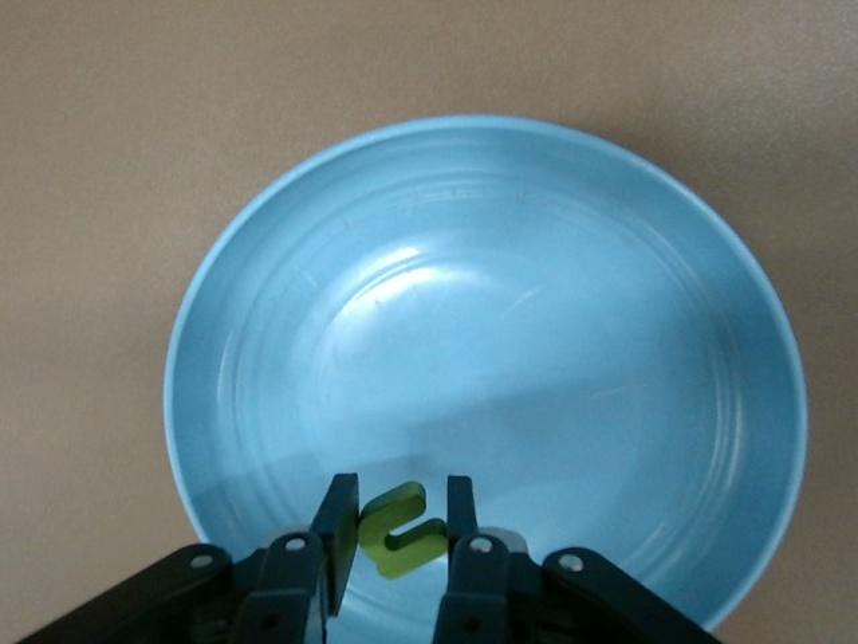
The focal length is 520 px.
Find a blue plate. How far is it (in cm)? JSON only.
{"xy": [487, 298], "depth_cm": 17.2}
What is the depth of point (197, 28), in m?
0.166
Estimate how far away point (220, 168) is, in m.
0.176
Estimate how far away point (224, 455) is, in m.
0.188
